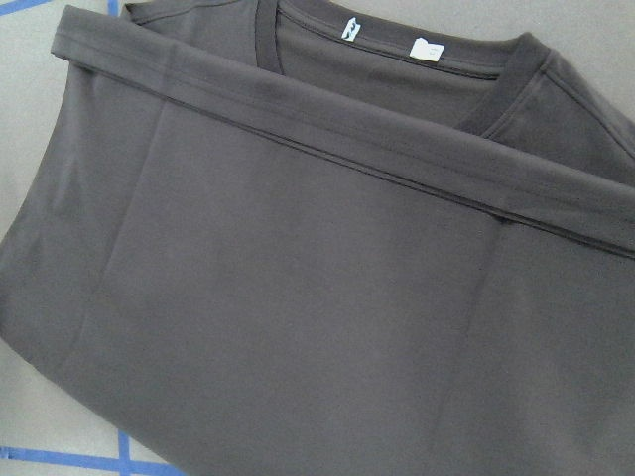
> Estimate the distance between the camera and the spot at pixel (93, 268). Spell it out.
Thirty-six centimetres.
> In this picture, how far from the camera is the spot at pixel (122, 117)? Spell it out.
Thirty-six centimetres.
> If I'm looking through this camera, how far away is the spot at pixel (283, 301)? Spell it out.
Thirty-two centimetres.
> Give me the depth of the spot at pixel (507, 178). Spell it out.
Twenty-eight centimetres.
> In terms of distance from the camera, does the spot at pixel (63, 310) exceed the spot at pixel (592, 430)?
Yes.
